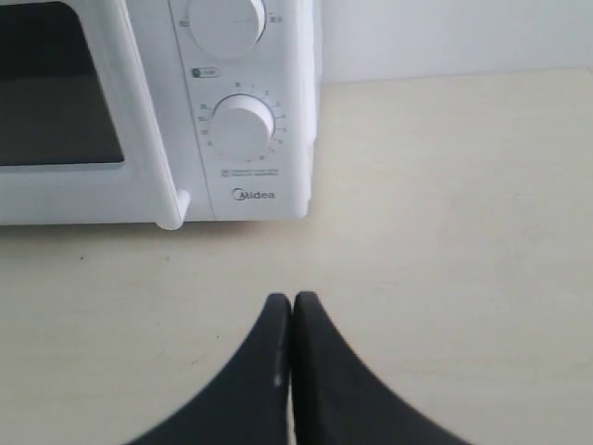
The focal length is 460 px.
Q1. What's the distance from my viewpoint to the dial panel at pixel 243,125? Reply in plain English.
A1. It's 32.4 cm away.

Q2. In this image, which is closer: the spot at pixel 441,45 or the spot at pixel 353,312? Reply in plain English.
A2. The spot at pixel 353,312 is nearer the lens.

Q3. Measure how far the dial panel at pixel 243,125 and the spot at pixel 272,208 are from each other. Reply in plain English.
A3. They're about 8.6 cm apart.

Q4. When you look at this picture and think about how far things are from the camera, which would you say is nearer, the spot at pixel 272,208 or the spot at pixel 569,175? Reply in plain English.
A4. It looks like the spot at pixel 272,208 is nearer.

